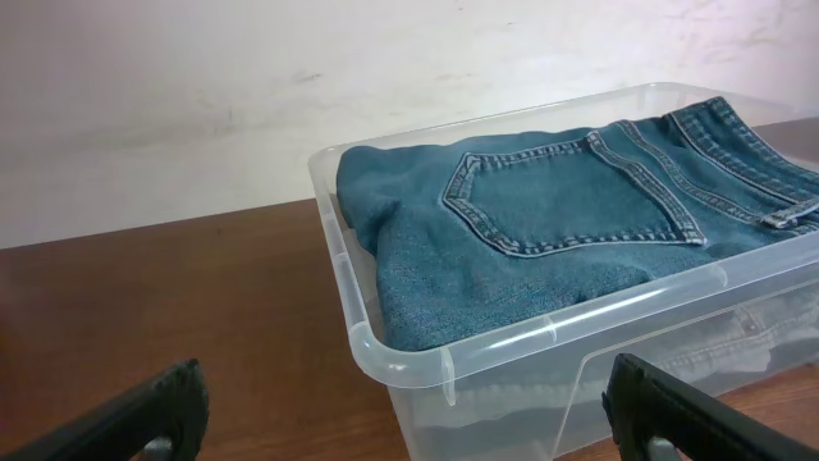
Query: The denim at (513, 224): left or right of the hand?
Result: Right.
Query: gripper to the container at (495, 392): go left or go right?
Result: Right.
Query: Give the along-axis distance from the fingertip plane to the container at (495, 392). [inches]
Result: 2.4 inches.
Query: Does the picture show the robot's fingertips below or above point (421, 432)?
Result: Above.
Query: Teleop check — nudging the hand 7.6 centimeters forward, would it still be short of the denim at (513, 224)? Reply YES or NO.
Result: YES.
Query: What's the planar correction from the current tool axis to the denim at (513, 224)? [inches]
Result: 2.7 inches to the right; 1.8 inches down.
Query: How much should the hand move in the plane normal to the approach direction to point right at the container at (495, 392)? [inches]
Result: 1.5 inches to the right; 2.8 inches down.
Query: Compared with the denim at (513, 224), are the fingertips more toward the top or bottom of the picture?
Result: Bottom.
